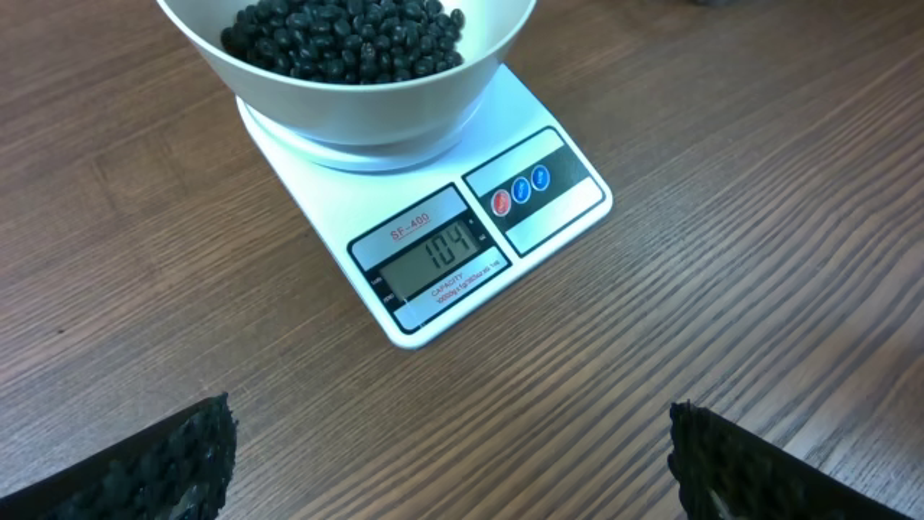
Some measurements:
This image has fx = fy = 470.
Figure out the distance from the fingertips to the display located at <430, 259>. 15.0 centimetres.
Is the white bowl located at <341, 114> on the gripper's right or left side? Left.
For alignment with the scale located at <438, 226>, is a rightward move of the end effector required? No.
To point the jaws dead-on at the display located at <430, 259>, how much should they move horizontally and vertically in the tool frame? 1.6 centimetres to the left; 3.3 centimetres down.
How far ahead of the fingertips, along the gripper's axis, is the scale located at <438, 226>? 15.8 centimetres.
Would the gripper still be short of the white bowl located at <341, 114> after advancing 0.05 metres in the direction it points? Yes.
